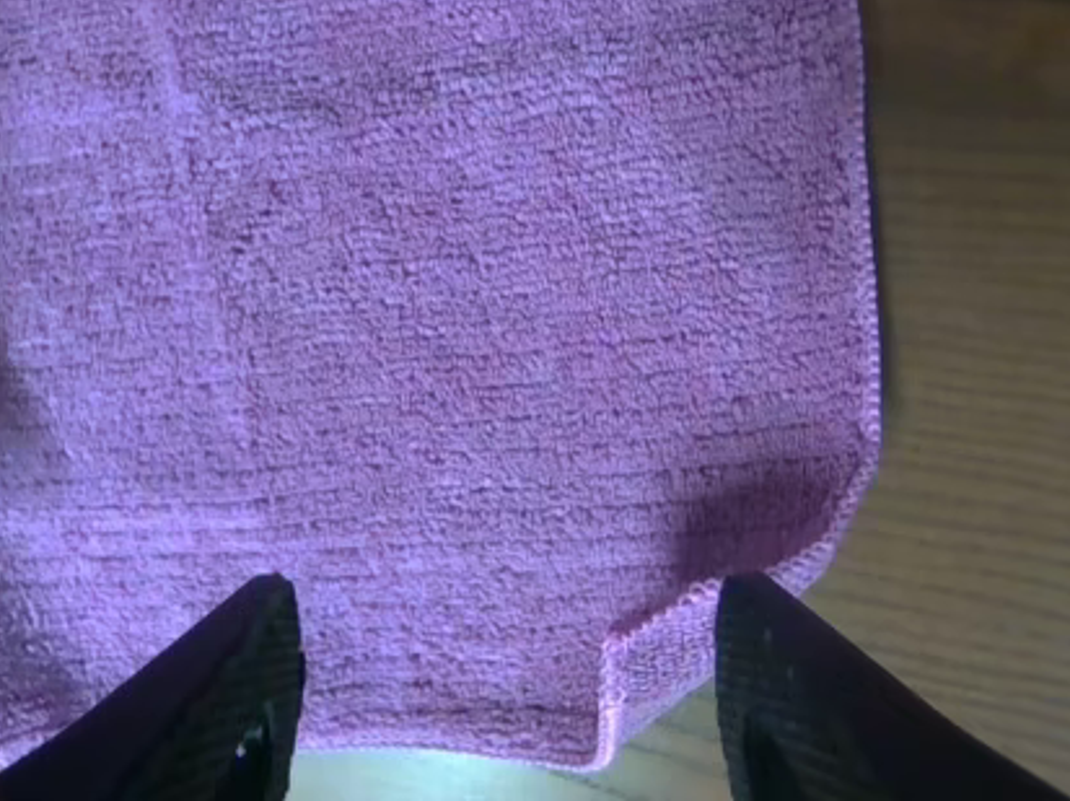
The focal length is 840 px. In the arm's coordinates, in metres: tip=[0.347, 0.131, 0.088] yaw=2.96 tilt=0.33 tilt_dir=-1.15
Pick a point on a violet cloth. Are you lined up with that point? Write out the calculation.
Violet cloth: at (288, 193)
Going straight down, the gripper lands at: (580, 419)
Offset right in the picture ≈ -0.067 m
Offset up in the picture ≈ 0.050 m
Picture right, in the arm's axes = (cos(yaw), sin(yaw)) = (cos(2.96), sin(2.96)) = (-0.984, 0.181)
Picture up, in the arm's axes = (-sin(yaw), cos(yaw)) = (-0.181, -0.984)
Move = offset right · picture right + offset up · picture up = -0.067 · (-0.984, 0.181) + 0.050 · (-0.181, -0.984) = (0.057, -0.061) m
New position = tip + move = (0.347, 0.131) + (0.057, -0.061) = (0.404, 0.070) m
Length of the move = √(0.057² + (-0.061)²) = 0.083 m
Lined up (within 0.02 m)? 0.083 ≥ 0.02, so no
